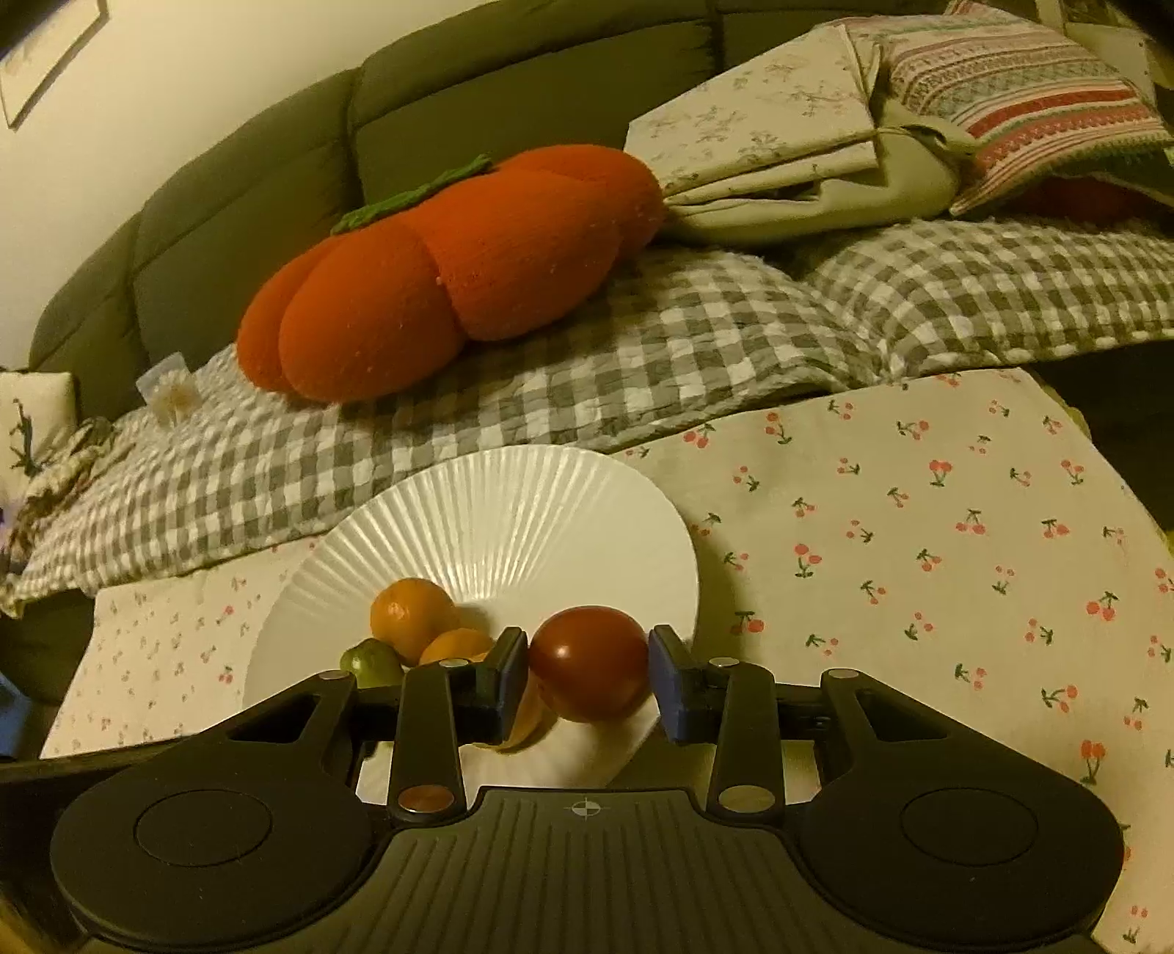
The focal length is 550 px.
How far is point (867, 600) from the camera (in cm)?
20.3
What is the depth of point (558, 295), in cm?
31.2
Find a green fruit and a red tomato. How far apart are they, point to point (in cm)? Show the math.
Green fruit: pixel (373, 660), depth: about 20.9 cm
Red tomato: pixel (588, 654), depth: about 13.6 cm
Gap in the image plane: about 9.4 cm
Depth gap = 20.9 - 13.6 = 7.3 cm
Straight-line distance = sqrt(gap in the image plane^2 + depth gap^2) = sqrt(9.4^2 + 7.3^2) = 11.9 cm
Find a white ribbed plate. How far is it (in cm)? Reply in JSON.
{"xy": [532, 531], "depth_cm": 26.5}
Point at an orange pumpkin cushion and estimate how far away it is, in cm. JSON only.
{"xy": [368, 323], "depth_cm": 29.4}
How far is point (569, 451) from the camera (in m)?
0.270
